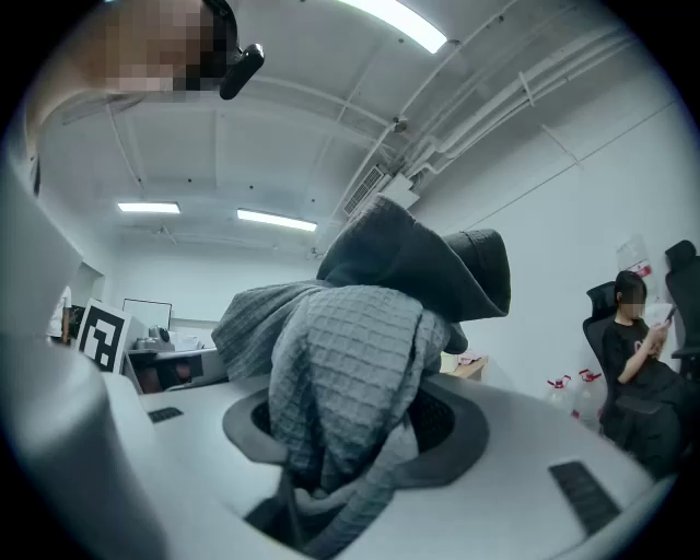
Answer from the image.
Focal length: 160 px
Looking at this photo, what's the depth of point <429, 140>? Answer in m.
1.46
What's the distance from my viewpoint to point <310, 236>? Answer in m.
3.79
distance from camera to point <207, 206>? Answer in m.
2.45
